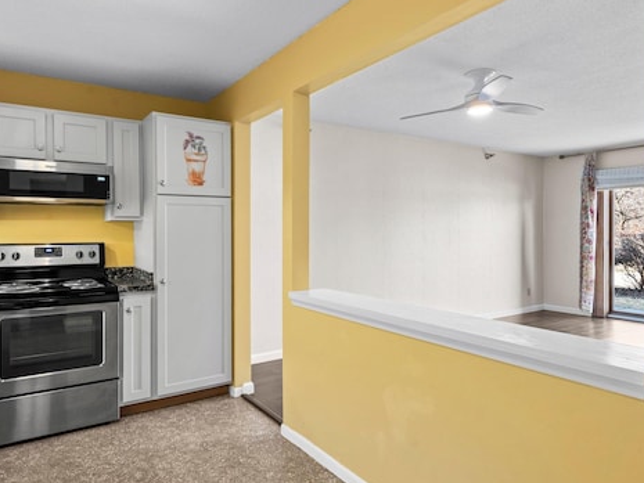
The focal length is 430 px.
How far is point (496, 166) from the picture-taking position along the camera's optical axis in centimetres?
660

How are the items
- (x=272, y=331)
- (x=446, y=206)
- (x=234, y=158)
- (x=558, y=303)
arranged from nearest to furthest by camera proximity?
(x=234, y=158)
(x=272, y=331)
(x=446, y=206)
(x=558, y=303)

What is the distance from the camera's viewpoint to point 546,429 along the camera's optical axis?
58.5 inches

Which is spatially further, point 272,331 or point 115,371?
point 272,331

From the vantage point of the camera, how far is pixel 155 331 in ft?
10.1

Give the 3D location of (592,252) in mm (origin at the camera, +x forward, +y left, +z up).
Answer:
(6729, -3891, -150)

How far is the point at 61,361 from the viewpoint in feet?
8.83

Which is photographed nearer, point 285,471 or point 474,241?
point 285,471

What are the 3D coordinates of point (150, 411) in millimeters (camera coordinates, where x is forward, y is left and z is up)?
(3094, 1253, -1235)

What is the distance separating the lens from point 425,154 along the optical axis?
5670 millimetres

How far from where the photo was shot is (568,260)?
7135mm

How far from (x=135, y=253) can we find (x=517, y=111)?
131 inches

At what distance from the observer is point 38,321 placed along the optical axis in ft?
8.50

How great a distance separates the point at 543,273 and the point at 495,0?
6.56 metres

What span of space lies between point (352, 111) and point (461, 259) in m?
2.95

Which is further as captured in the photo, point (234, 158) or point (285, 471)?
point (234, 158)

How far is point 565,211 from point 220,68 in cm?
615

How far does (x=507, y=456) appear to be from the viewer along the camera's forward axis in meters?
1.59

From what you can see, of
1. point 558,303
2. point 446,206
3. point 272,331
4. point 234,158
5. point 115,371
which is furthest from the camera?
point 558,303

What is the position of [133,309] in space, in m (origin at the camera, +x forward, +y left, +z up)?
(2.99, 1.34, -0.48)

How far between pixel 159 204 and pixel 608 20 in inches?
116

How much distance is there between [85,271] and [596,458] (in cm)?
325

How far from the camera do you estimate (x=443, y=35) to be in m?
2.60
